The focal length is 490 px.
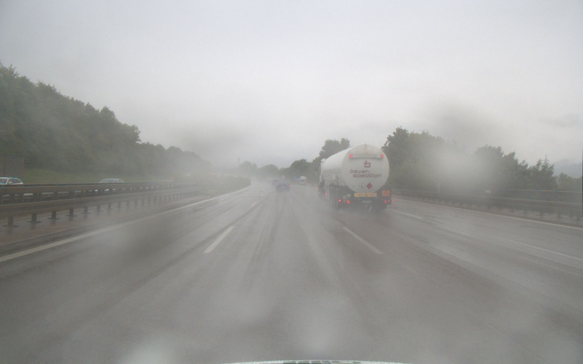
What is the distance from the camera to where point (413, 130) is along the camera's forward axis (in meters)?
23.0

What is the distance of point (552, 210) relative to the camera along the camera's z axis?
73.1ft

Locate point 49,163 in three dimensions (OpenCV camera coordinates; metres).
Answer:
(-37.59, -2.22, 74.70)

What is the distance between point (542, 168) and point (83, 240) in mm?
52889

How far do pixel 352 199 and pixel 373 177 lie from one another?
137 cm

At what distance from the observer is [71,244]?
12266mm

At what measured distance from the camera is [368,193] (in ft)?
76.5

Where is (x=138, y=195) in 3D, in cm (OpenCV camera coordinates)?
(-818, 82, 2539)

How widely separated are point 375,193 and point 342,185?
63.3 inches

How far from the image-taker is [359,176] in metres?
23.2

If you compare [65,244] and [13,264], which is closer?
[13,264]

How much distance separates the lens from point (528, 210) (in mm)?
22759

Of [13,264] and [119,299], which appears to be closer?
[119,299]

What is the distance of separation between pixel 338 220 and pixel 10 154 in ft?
191

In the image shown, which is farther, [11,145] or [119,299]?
[11,145]

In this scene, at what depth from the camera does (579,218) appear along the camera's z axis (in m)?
18.7

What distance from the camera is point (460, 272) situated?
28.3ft

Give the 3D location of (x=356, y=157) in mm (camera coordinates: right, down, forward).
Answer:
(2802, -968, 23038)

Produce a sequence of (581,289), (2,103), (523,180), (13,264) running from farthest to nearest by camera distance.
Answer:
(2,103), (523,180), (13,264), (581,289)

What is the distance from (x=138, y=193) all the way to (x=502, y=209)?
61.9 feet

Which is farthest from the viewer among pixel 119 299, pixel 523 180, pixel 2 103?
pixel 2 103

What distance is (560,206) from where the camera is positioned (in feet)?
63.9

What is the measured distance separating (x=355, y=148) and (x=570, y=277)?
15287mm
